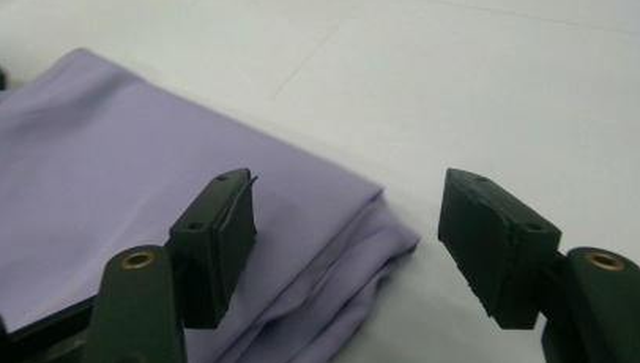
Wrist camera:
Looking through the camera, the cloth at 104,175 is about 0.160 meters away.
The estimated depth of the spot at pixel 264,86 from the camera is 0.196 meters.
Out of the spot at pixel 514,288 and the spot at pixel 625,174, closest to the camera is the spot at pixel 514,288.
